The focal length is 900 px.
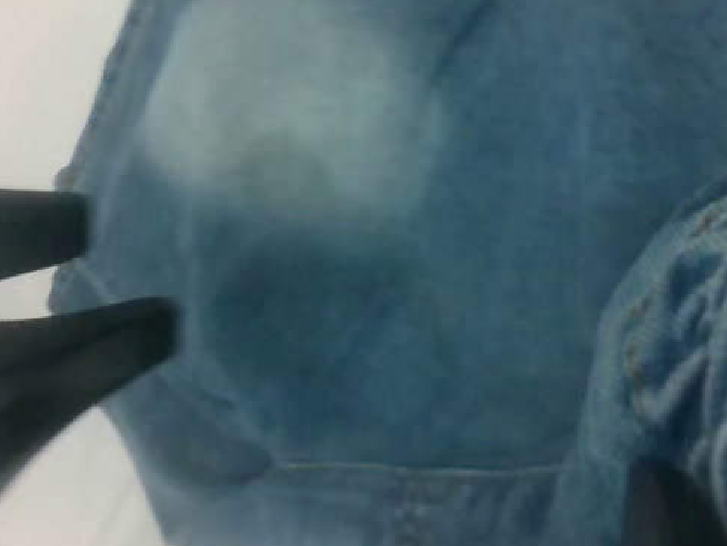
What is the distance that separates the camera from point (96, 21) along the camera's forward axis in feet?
1.86

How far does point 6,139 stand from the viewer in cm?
61.8

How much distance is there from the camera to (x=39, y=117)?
59.2 centimetres

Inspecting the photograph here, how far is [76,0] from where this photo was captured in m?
0.59

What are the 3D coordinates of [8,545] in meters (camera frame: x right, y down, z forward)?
(-0.196, 0.150, 0.506)

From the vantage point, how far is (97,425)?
47.3cm

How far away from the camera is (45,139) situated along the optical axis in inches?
22.86

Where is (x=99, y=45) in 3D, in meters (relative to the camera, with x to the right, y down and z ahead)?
(-0.161, -0.138, 0.558)

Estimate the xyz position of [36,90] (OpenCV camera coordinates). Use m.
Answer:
(-0.215, -0.120, 0.604)

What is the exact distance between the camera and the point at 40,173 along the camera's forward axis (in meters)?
0.57

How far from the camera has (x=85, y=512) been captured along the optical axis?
1.517ft

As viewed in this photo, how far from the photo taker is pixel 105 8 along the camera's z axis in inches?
22.20
